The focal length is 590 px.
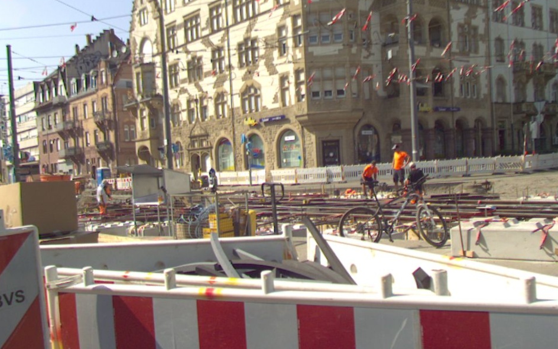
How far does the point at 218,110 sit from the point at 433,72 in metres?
17.8

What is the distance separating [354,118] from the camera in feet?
132

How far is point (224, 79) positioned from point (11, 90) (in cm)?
2039

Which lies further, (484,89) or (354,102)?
(484,89)

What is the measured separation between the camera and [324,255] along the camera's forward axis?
27.8ft

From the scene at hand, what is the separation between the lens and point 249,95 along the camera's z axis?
47208 mm

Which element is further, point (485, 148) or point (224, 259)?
point (485, 148)

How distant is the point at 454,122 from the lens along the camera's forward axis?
1803 inches

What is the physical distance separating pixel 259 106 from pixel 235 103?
9.72 feet

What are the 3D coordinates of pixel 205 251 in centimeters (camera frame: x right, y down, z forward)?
(-121, 122, 964)

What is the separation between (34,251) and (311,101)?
3120cm

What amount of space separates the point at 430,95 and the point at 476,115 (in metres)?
6.01

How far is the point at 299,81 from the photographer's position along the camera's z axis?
135ft

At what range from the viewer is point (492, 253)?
777cm

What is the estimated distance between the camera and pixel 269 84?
44779 millimetres

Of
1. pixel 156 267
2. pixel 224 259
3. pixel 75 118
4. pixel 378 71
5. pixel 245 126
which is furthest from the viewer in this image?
pixel 75 118

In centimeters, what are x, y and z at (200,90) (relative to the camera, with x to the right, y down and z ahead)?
(-701, -725, 5227)

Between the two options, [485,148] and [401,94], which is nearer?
[401,94]

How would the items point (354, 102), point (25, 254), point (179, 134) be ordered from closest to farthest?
point (25, 254), point (354, 102), point (179, 134)

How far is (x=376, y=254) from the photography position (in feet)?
26.9

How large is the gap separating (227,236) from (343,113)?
3061 centimetres

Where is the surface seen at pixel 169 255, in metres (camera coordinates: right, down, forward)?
(-1.74, 1.26, 9.28)

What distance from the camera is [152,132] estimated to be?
58.5 meters
